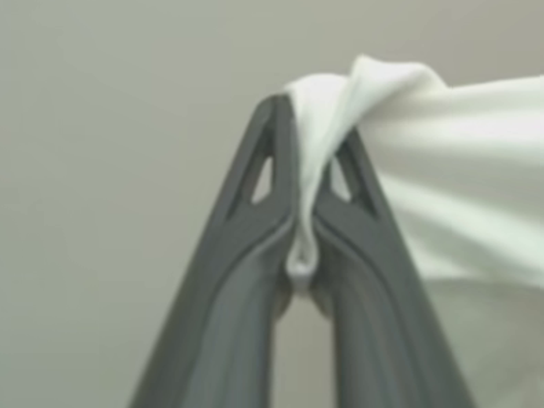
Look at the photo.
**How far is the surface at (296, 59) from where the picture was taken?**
Maybe 38.1 centimeters.

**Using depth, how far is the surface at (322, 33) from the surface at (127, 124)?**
roughly 12.6 centimeters

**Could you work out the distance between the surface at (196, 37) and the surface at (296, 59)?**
It comes to 5.9 centimeters.

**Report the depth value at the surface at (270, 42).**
Roughly 37.6 centimeters.

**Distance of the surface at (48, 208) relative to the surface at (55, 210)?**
They're about 0.4 centimeters apart.

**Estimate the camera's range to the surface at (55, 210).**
Maybe 41.4 centimeters.

